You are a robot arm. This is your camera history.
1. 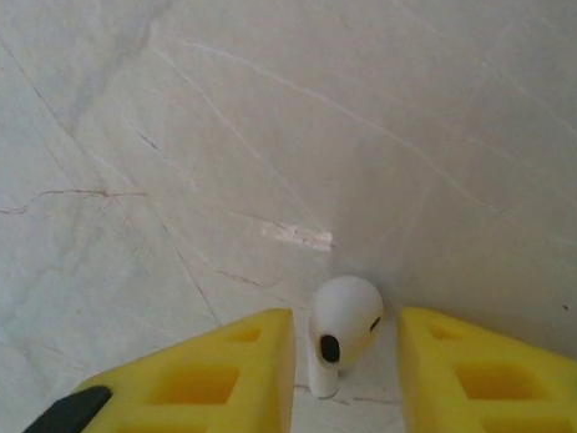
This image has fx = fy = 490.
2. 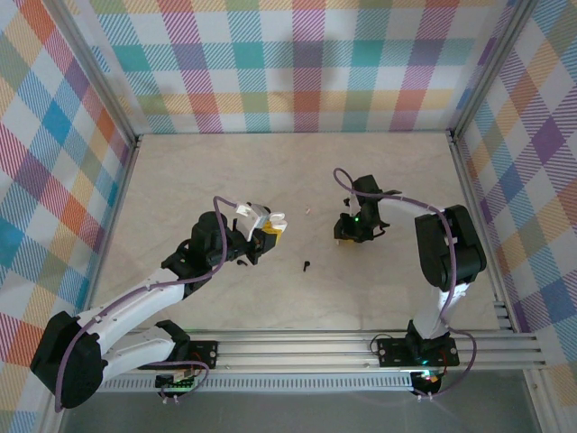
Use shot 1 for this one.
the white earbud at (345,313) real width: 1.2 centimetres
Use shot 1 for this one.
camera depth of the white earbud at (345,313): 9.0 centimetres
